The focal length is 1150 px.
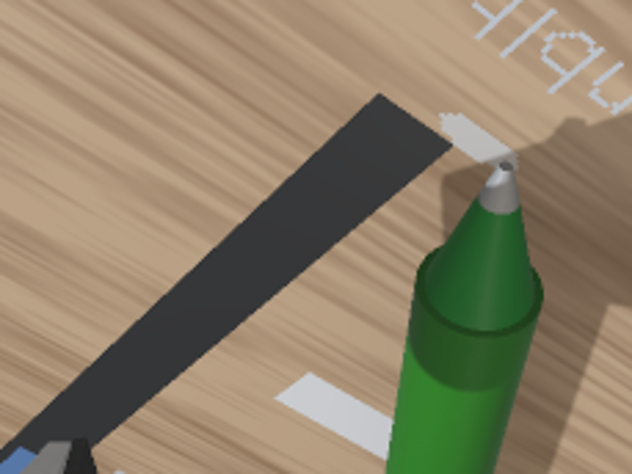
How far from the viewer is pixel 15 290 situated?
17.3 centimetres

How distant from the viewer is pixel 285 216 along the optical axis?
150mm

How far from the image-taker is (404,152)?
0.453 feet

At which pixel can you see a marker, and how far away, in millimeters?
[453,403], 146 millimeters

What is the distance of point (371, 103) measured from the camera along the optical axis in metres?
0.133

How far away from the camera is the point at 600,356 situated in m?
0.158
